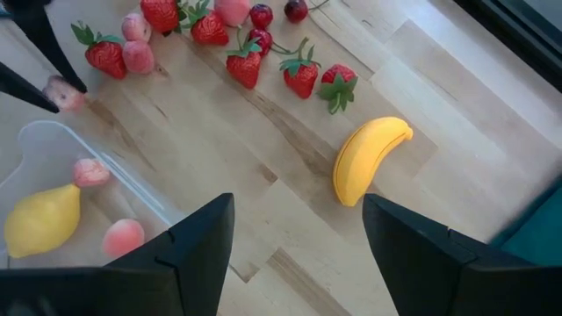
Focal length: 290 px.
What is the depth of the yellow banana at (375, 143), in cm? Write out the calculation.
Physical size ~ 8.8 cm
Opposite edges: (335, 191), (397, 117)
Size in the image = sqrt((397 - 335)**2 + (191 - 117)**2) = 97 px
Distance from the camera = focal length * physical size / size in the image = 290 * 8.8 / 97 = 26.3 cm
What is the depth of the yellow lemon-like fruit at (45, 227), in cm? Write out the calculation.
Physical size ~ 4.4 cm
Opposite edges: (36, 193), (52, 249)
Size in the image = sqrt((52 - 36)**2 + (249 - 193)**2) = 58 px
Distance from the camera = focal length * physical size / size in the image = 290 * 4.4 / 58 = 22.0 cm
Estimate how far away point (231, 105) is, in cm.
27.4
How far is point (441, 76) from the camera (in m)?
0.29
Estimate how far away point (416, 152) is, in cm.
27.9
